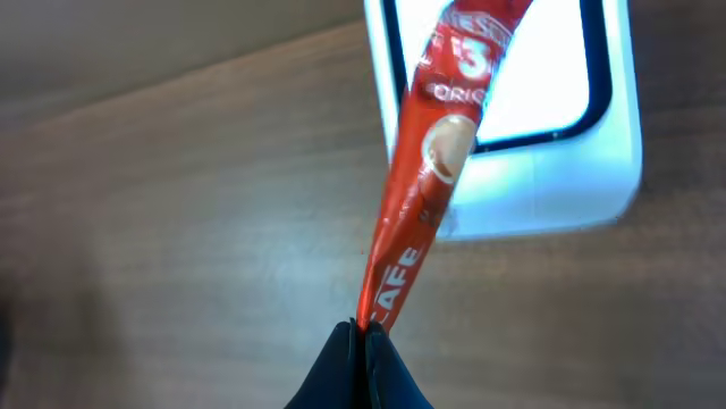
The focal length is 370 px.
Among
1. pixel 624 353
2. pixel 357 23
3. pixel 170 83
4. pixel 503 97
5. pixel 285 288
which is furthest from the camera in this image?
pixel 170 83

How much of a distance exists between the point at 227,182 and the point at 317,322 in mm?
129

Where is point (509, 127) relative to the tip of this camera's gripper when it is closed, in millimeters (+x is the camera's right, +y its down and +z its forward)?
(57, -63, 44)

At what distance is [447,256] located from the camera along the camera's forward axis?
8.02 inches

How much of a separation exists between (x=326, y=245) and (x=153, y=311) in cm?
15.9

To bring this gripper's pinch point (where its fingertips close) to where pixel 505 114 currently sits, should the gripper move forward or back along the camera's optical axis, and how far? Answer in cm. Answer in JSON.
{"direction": "forward", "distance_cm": 4.4}

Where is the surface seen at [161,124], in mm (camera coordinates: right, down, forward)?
(-179, -71, 331)

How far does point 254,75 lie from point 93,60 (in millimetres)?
153

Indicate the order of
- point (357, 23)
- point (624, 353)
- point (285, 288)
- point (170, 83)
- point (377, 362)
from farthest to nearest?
point (170, 83) > point (357, 23) > point (285, 288) > point (624, 353) > point (377, 362)

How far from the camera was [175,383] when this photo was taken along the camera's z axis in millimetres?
262

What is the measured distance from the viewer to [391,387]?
0.200 ft

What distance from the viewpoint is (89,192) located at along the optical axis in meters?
0.354

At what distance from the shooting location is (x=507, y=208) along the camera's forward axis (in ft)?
0.506

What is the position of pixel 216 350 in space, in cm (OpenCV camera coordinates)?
(-9.9, 10.2, 25.3)

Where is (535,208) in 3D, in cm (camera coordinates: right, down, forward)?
(7.3, 0.2, 15.1)

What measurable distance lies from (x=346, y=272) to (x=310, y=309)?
0.034 m

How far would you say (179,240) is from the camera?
290 mm

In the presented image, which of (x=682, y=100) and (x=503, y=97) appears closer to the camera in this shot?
(x=503, y=97)

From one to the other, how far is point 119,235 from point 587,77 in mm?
357

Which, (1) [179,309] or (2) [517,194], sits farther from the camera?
(1) [179,309]

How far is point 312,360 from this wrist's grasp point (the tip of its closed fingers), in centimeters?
14.5

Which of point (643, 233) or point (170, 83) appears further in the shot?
point (170, 83)

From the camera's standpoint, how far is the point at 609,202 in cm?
14.1

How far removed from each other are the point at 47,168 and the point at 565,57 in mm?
489

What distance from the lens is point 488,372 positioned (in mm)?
183

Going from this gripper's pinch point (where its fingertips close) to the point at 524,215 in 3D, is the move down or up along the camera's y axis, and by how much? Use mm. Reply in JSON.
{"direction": "up", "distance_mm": 30}

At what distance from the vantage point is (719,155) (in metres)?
0.165
